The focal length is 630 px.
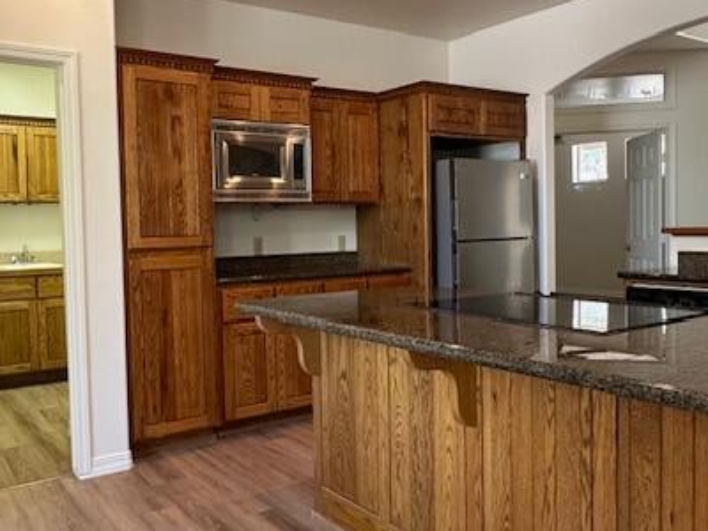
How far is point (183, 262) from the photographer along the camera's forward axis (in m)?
3.61

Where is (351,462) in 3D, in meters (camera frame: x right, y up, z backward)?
(-0.01, -0.79, -2.57)

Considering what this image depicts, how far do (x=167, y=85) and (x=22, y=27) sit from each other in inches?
30.8

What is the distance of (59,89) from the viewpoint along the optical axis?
3.14 m

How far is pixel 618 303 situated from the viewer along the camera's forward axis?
236 cm

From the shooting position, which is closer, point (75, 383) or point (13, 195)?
point (75, 383)

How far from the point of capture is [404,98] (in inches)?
181

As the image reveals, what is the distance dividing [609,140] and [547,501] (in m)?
6.01

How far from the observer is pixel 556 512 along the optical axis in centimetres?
181

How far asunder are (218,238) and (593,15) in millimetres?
2995

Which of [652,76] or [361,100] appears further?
[652,76]

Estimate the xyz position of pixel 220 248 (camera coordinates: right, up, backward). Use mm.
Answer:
(-941, 121, -4401)

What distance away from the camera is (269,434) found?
393 cm

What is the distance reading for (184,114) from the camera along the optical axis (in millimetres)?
3576

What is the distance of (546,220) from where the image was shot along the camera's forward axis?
16.2 ft

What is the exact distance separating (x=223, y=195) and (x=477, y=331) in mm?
2477

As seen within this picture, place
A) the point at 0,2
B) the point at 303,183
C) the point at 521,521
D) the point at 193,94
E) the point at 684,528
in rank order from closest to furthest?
the point at 684,528, the point at 521,521, the point at 0,2, the point at 193,94, the point at 303,183

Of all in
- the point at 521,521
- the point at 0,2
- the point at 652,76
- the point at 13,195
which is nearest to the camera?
the point at 521,521

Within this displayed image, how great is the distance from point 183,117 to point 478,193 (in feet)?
6.97

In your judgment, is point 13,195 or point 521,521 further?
point 13,195

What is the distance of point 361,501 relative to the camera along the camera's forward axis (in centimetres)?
251

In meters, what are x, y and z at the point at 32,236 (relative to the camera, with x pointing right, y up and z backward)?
(-2.87, 0.26, -5.52)

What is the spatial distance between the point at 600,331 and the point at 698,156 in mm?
5562
